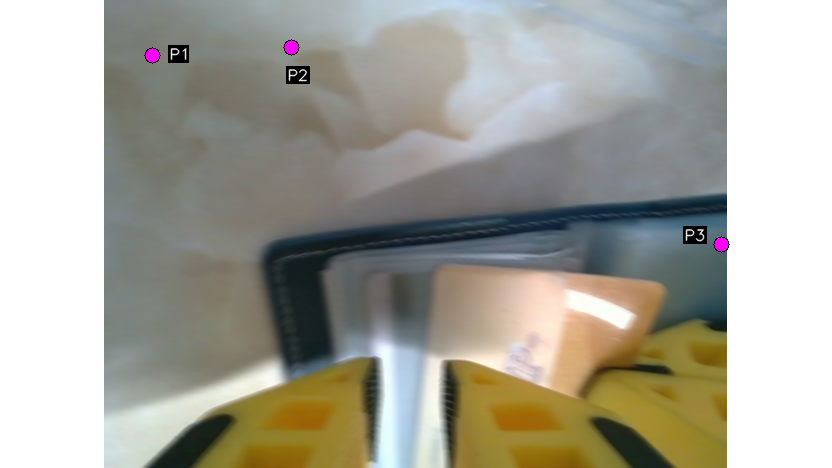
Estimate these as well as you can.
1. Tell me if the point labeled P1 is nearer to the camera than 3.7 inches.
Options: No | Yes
Yes
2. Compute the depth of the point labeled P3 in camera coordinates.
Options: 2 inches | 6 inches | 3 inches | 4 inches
4 inches
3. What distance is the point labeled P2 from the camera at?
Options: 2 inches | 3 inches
3 inches
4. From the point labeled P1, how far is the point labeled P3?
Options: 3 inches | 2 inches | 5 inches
5 inches
